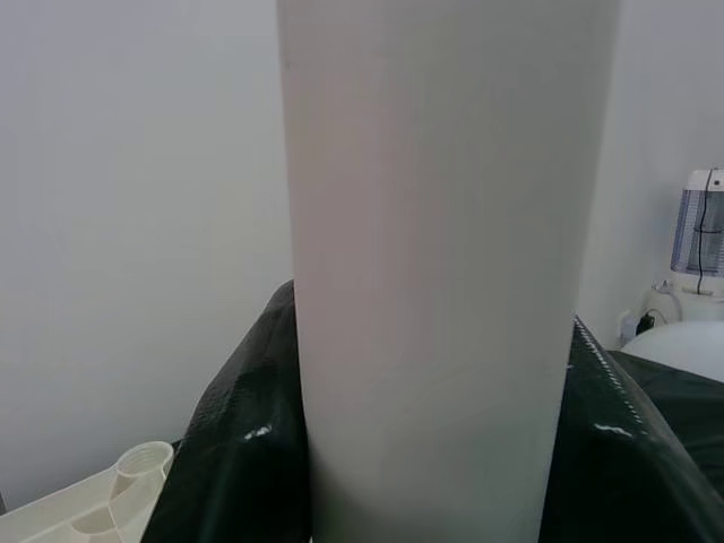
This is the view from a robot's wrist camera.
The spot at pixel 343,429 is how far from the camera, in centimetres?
It's roughly 5.7 centimetres from the lens.
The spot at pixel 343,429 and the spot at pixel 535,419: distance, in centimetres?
Estimated: 2.4 centimetres.
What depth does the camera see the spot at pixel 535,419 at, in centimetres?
Approximately 5.7 centimetres.
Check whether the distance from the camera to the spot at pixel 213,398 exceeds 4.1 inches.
no
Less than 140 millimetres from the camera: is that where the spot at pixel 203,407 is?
yes
